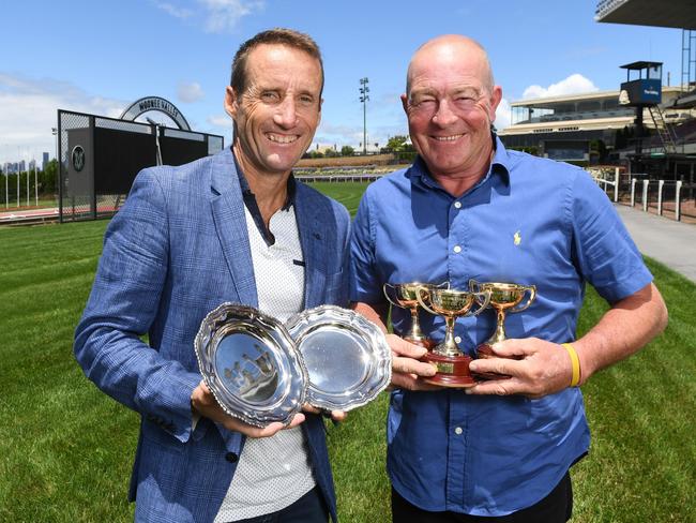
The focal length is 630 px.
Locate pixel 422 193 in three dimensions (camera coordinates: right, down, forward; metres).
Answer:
(0.29, -0.27, 2.48)

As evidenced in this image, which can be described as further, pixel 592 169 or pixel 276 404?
pixel 592 169

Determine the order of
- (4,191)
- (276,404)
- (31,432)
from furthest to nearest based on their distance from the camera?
(4,191), (31,432), (276,404)

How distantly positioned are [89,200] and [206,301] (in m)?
27.7

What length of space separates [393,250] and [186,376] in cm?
92

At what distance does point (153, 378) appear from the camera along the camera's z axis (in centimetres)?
199

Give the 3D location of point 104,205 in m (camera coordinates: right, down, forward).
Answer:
(-12.65, -2.92, 32.59)

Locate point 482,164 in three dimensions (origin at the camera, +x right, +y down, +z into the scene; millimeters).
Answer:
(522, -377, 2439)

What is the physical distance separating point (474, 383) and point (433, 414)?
282 mm

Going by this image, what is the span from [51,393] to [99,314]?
17.3ft

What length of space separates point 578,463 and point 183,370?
411 centimetres

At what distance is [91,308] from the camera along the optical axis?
6.81ft

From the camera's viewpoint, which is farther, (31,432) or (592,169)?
(592,169)

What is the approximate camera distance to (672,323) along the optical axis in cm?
917

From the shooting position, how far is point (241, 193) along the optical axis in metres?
2.30

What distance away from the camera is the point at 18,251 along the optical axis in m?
17.6

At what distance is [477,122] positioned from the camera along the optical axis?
7.71 feet

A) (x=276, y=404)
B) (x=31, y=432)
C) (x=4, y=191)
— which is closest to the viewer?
(x=276, y=404)

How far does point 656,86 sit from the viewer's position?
5631 centimetres

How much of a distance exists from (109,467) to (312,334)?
3.50m

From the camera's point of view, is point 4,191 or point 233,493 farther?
point 4,191

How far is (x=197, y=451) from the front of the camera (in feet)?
7.12

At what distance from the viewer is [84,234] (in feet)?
72.1
